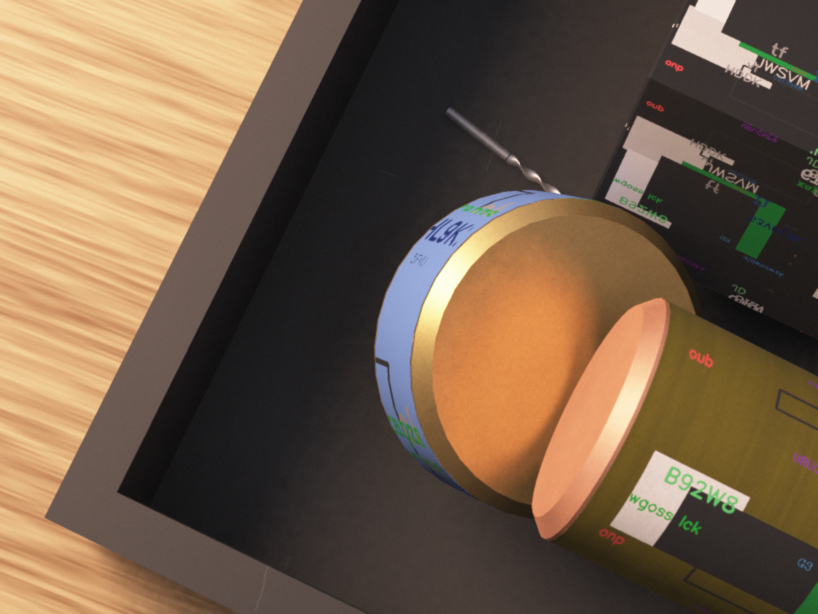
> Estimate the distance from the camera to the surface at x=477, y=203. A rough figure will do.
approx. 61 centimetres
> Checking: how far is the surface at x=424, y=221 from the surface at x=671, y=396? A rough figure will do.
approx. 15 centimetres
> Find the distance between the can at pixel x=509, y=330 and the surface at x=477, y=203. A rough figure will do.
approx. 4 centimetres
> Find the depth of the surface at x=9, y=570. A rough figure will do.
approx. 66 centimetres
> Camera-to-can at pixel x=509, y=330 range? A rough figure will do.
approx. 59 centimetres
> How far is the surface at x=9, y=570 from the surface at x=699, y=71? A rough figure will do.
approx. 24 centimetres
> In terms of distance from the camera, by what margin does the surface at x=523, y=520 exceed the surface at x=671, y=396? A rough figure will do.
approx. 12 centimetres
